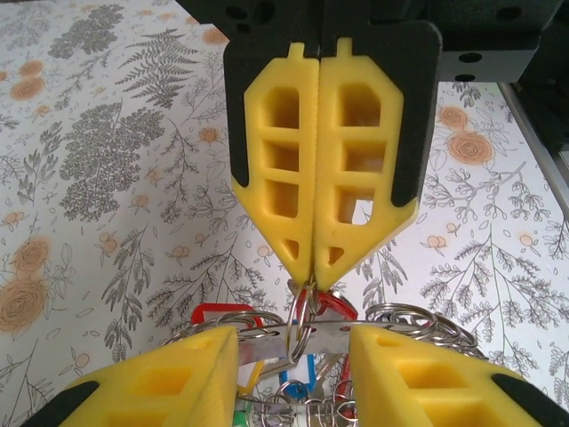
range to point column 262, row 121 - 9.1 centimeters
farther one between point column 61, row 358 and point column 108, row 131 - point column 108, row 131
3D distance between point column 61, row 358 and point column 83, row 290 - 5.0 centimeters
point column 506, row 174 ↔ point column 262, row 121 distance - 28.3 centimeters
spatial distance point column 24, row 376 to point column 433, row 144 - 37.2 centimeters
